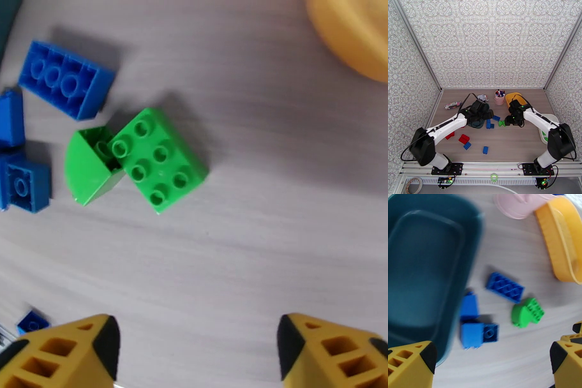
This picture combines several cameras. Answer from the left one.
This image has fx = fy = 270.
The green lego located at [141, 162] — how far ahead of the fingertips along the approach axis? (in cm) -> I'd say 6.7 centimetres.
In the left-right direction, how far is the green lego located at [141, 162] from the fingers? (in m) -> 0.033 metres to the left.
